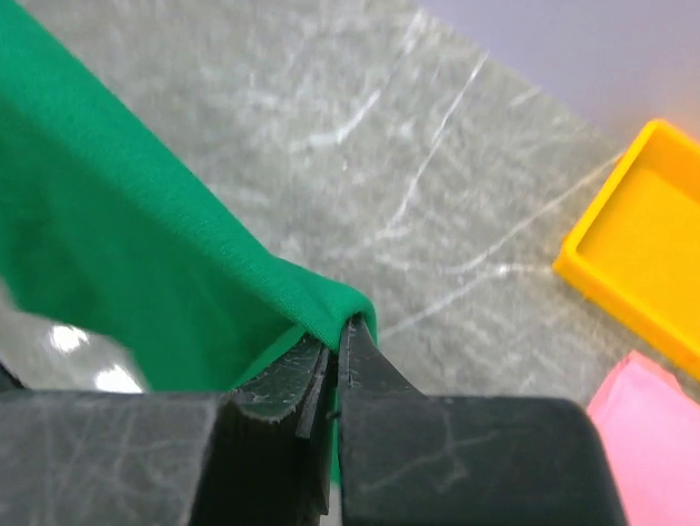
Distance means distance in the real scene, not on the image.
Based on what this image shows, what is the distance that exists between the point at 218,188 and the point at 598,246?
47.5 cm

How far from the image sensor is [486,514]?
2.8cm

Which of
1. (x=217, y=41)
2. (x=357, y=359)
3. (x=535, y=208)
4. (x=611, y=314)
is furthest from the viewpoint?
(x=217, y=41)

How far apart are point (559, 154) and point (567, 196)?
64mm

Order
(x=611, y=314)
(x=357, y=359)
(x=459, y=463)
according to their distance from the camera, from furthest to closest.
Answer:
(x=611, y=314), (x=357, y=359), (x=459, y=463)

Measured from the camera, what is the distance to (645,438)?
44.8 cm

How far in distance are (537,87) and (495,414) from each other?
2.275 ft

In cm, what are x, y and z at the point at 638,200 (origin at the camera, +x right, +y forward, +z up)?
(37.9, 56.4, 8.2)

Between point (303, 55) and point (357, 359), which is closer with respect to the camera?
point (357, 359)

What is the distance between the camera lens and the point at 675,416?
0.455 meters

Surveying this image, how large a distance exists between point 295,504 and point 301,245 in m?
0.453

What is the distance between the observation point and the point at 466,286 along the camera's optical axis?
1.674 feet

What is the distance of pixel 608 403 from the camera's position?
1.503ft

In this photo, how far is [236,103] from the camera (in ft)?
1.866

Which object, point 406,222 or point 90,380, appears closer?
point 90,380

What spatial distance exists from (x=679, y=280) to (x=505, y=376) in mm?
266

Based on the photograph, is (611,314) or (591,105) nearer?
(611,314)

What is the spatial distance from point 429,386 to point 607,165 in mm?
392

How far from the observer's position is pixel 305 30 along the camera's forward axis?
0.619 m

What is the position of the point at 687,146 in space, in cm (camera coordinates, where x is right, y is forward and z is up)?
(41.8, 52.9, 14.5)

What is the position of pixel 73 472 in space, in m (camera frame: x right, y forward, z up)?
(-0.019, 0.031, -0.015)

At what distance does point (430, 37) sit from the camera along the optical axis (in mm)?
634

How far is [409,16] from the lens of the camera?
2.114 ft
